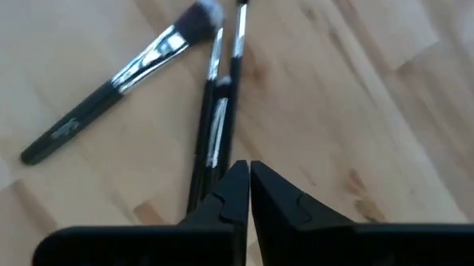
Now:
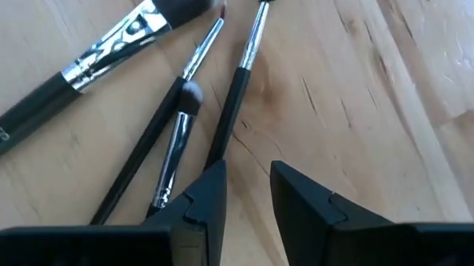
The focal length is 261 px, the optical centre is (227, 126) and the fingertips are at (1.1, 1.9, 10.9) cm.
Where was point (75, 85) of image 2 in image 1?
[119, 90]
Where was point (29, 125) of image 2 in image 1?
[91, 116]
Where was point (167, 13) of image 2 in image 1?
[185, 36]
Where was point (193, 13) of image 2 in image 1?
[203, 36]
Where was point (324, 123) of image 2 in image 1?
[300, 88]
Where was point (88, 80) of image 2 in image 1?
[128, 85]
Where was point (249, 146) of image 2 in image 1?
[248, 113]
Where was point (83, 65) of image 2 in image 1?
[125, 76]
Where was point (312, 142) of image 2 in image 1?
[293, 103]
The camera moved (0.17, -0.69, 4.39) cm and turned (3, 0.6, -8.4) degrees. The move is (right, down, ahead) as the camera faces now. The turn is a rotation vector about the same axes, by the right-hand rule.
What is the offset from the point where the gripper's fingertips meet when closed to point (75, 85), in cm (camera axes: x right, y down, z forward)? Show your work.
Same point in image 1: (119, 90)
Lens distortion: small
Without the rotation = (119, 90) rotated by (-3, -0.6, 8.4) degrees = (122, 88)
Disparity in x = 122 - 75 = 47 px
Pixels from centre = 122 - 227 = -105 px
Depth = (focal length * move right - pixels from centre * move ahead) / disparity = (261 * 0.17 - (-105) * 4.39) / 47 = (44.37 - (-460.95)) / 47 = 505.32 / 47 = 10.8 cm
Right of the camera = (x - centre x) * depth / focal length = (75 - 227) * 10.8 / 261 = -6.3 cm
Down from the camera = (y - centre y) * depth / focal length = (85 - 126) * 10.8 / 261 = -1.7 cm
Offset = (right, down, depth) - fingertips = (-6.3, -1.7, 10.8) - (1.1, 1.9, 10.9) = (-7.4, -3.6, -0.1) cm
Would closing now pinch that exact spot? no
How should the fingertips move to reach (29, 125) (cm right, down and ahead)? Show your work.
Same point in image 1: (91, 116)
Lens distortion: small
Without the rotation = (91, 116) rotated by (-3, -0.6, 8.4) degrees = (90, 110)
Disparity in x = 90 - 29 = 61 px
Pixels from centre = 90 - 227 = -137 px
Depth = (focal length * move right - pixels from centre * move ahead) / disparity = (261 * 0.17 - (-137) * 4.39) / 61 = (44.37 - (-601.43)) / 61 = 645.8 / 61 = 10.6 cm
Right of the camera: about -8.2 cm
Down from the camera: about -0.1 cm
Offset = (right, down, depth) - fingertips = (-8.2, -0.1, 10.6) - (1.1, 1.9, 10.9) = (-9.3, -2.0, -0.3) cm
Would closing now pinch that exact spot? no
